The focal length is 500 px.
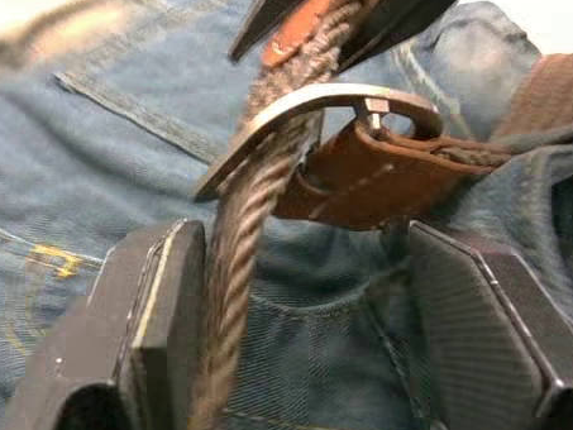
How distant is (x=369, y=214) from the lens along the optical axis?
108mm

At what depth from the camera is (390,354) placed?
0.461 ft

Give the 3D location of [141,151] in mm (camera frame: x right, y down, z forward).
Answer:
(-59, -26, 197)

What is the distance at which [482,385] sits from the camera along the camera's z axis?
68 mm

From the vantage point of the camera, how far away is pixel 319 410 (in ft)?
0.431

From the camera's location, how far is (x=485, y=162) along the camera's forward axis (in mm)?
99

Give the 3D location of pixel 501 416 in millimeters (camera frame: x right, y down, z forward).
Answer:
(28, 26, 63)

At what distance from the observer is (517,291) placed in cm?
6.7

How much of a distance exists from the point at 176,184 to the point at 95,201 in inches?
1.18

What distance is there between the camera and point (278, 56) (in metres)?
0.109

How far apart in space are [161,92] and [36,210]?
0.088 m

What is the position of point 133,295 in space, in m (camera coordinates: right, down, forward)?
(-0.020, 0.011, 0.064)

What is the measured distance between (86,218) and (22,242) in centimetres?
2.2

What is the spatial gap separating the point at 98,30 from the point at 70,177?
4.61 inches

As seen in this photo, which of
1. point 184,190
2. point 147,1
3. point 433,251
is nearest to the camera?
point 433,251

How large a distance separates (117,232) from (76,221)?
0.016 metres

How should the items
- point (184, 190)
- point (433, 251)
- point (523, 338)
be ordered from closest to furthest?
point (523, 338) < point (433, 251) < point (184, 190)

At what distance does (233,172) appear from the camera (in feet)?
0.303

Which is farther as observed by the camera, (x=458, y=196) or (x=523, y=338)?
(x=458, y=196)

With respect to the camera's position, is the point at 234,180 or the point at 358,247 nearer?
the point at 234,180

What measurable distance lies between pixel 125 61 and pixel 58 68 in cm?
3.2

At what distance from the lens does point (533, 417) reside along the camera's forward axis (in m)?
0.058

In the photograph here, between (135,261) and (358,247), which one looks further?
(358,247)
